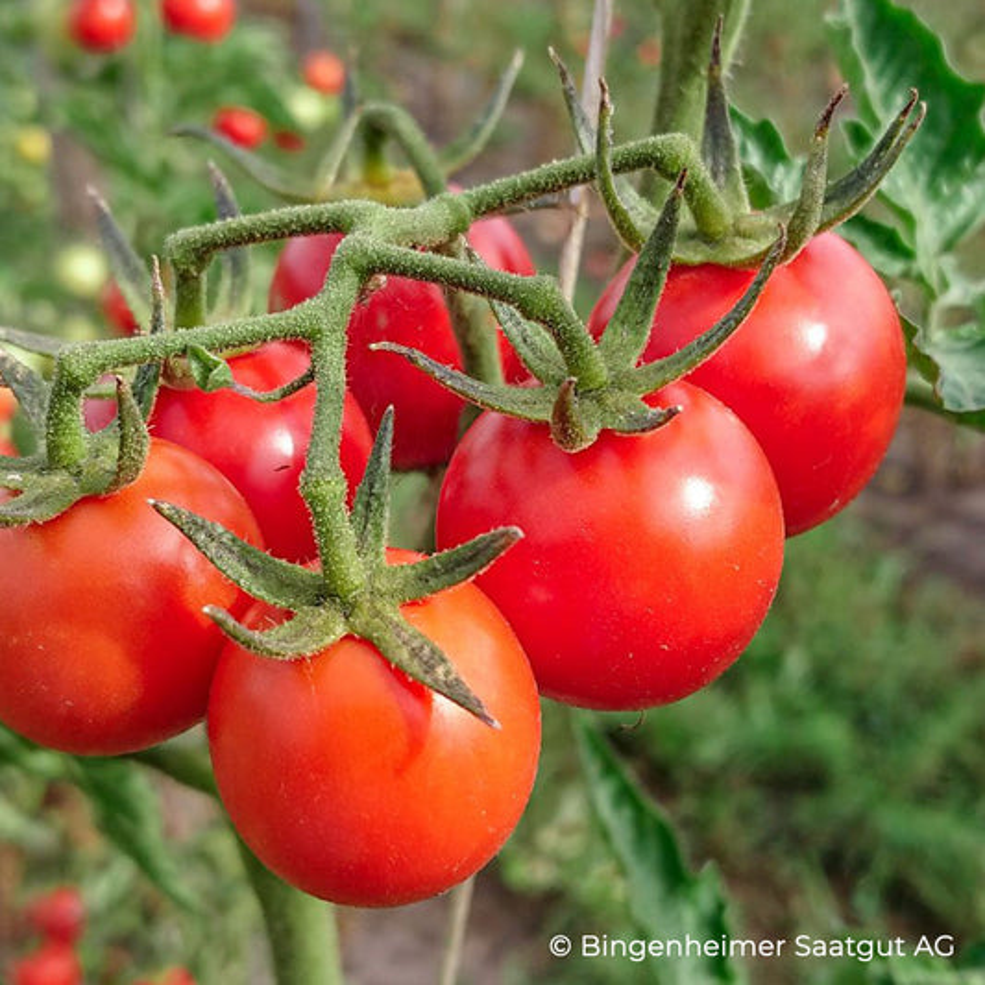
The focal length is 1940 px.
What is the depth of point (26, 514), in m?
0.285
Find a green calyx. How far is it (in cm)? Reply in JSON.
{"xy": [361, 592], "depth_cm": 28.0}
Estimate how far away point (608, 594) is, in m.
0.294
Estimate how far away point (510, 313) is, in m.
0.291
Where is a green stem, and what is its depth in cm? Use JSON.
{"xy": [475, 200], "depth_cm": 30.1}
